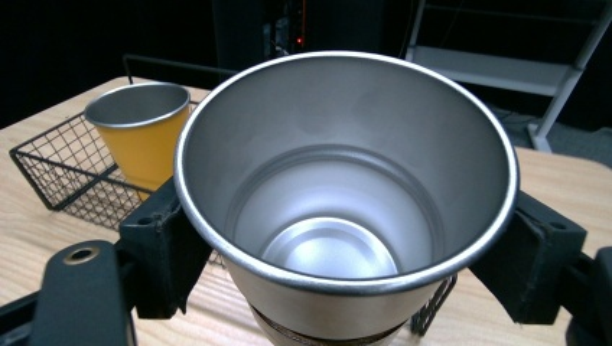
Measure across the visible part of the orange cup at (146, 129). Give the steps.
Real span ≈ 7.9 cm
Endpoints: (111, 154), (190, 101)
Span in pixels = √((190 − 111)² + (154 − 101)²) = 95 px
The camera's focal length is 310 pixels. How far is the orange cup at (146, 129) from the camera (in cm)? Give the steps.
Depth = focal length × real span / span in pixels = 310 × 7.9 / 95 = 25.8 cm
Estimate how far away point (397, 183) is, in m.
0.11
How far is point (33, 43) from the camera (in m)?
1.25
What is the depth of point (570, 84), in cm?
141.0
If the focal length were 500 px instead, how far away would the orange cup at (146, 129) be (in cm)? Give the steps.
Depth = focal length × real span / span in pixels = 500 × 7.9 / 95 = 41.6 cm
